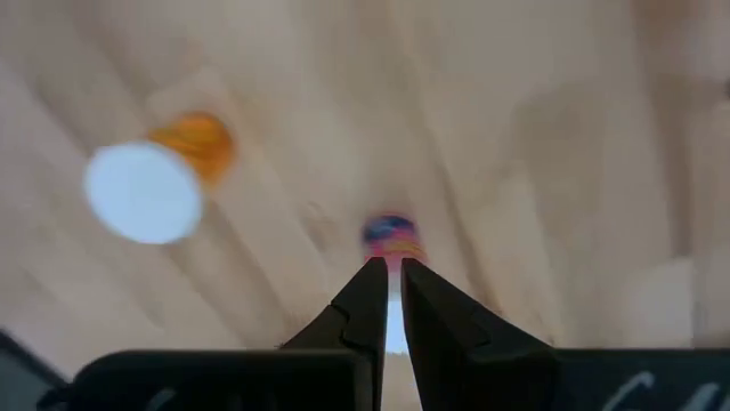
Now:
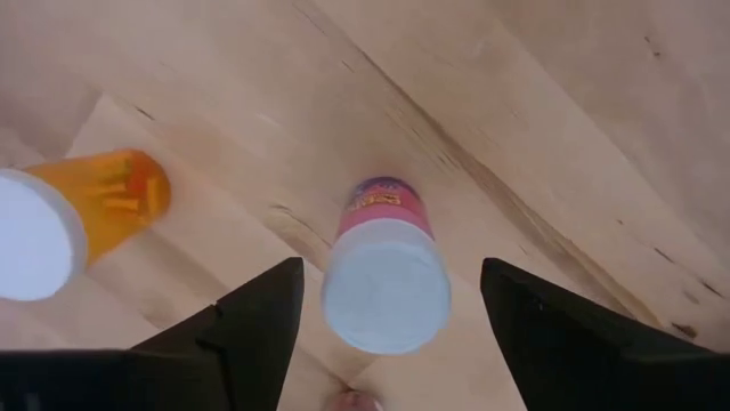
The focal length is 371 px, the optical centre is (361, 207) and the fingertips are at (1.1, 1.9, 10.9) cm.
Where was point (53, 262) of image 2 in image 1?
[176, 213]
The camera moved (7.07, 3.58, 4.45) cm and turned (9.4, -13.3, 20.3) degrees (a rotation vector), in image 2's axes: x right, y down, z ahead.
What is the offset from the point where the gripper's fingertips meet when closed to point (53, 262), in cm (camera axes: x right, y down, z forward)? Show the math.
In image 1: (176, 213)
Lens distortion: small
With the camera's turn undone = (176, 213) rotated by (-9.4, 13.3, -20.3) degrees = (292, 317)
Shift in x = 292 − 53 = 239 px
Pixels from centre = 292 − 361 = -69 px
Depth = (focal length × move right − pixels from centre × move ahead) ÷ shift = (371 × 7.07 − (-69) × 4.45) ÷ 239 = (2622.97 − (-307.05)) ÷ 239 = 2930.02 ÷ 239 = 12.3 cm
Right of the camera ≈ -10.4 cm
Down from the camera ≈ 1.8 cm
From the fingertips = (right, down, depth) − fingertips = (-10.4, 1.8, 12.3) − (1.1, 1.9, 10.9) = (-11.5, -0.1, 1.4) cm
Between the fingers? no
